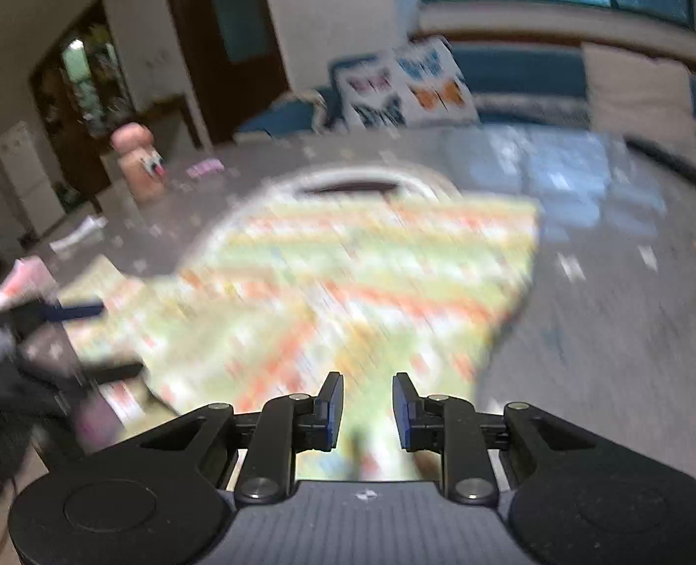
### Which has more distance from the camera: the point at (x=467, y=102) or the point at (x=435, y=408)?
point at (x=467, y=102)

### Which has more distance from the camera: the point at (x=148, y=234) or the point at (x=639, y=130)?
point at (x=639, y=130)

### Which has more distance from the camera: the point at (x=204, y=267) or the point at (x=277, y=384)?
point at (x=204, y=267)

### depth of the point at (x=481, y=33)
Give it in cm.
163.4

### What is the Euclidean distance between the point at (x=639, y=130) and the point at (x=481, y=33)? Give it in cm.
103.9

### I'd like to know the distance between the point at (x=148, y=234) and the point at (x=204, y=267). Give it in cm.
20.7

